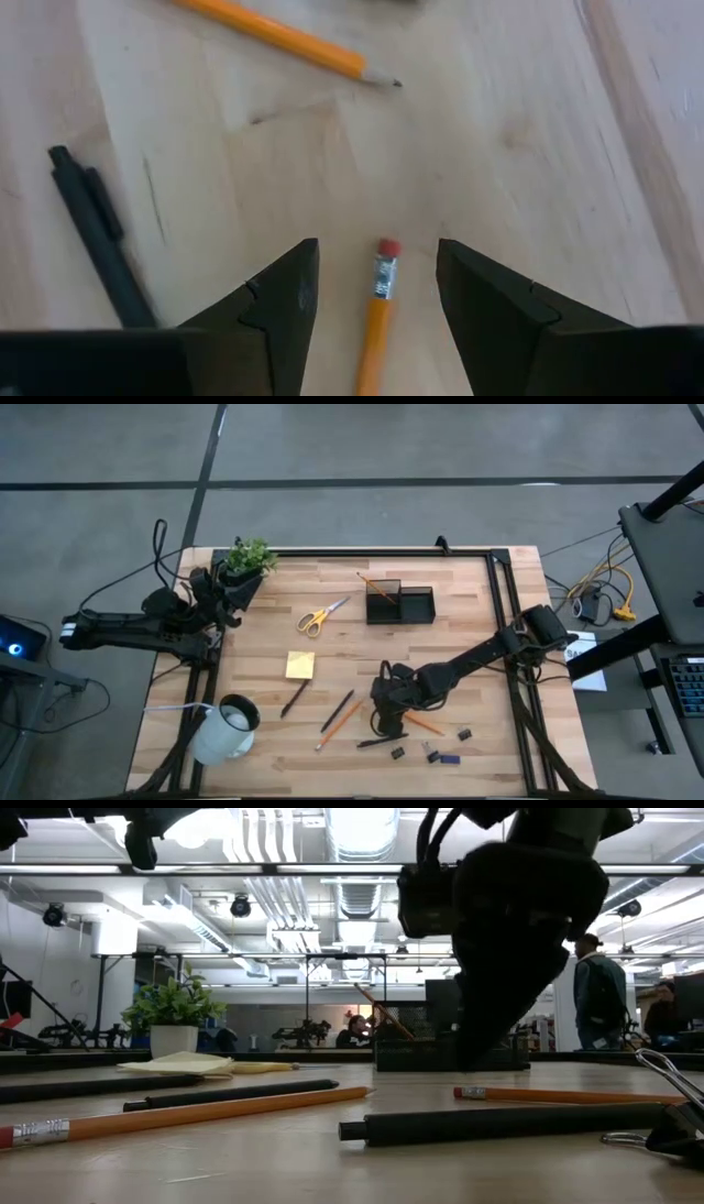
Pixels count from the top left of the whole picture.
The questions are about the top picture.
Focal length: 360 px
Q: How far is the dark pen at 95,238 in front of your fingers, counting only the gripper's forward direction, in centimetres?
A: 2 cm
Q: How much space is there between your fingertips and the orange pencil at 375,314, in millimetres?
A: 25 mm
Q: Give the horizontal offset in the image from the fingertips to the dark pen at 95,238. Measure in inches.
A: Left: 4 in
